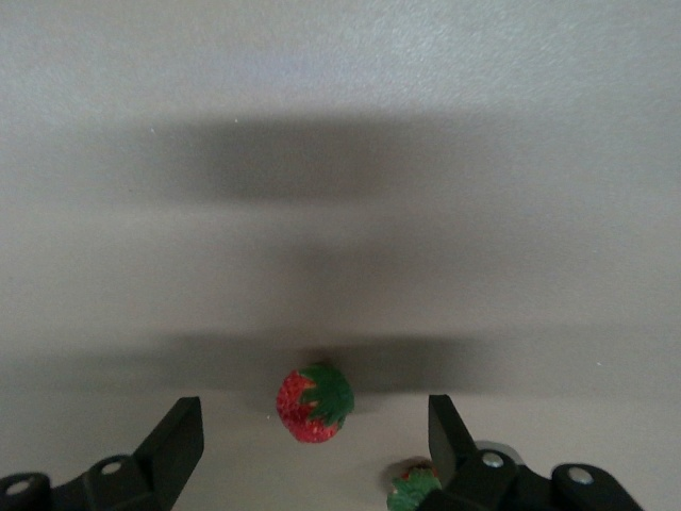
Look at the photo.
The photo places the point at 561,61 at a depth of 5 inches.
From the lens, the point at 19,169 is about 7 inches away.
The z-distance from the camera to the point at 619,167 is 6 inches.
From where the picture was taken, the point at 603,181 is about 6 inches away.
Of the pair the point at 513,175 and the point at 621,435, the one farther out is the point at 621,435.
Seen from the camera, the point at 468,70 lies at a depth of 5 inches.
